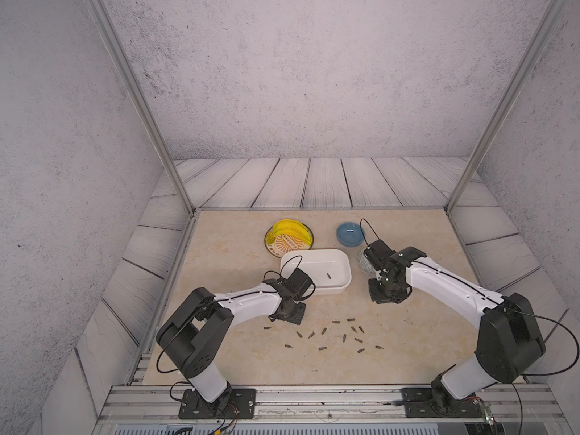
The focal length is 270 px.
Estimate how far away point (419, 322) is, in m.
0.899
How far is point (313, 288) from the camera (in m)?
0.774
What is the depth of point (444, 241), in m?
1.115
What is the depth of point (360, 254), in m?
1.021
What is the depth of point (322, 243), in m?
1.107
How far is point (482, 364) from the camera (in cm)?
48.1
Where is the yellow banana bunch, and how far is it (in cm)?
(294, 227), 108.5 cm
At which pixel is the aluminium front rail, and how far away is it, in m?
(512, 411), 0.739 m
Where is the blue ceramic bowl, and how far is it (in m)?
(349, 235), 1.120 m
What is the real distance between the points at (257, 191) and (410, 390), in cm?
91.0
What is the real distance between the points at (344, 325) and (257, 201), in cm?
66.1
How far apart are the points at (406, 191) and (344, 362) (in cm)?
75.8
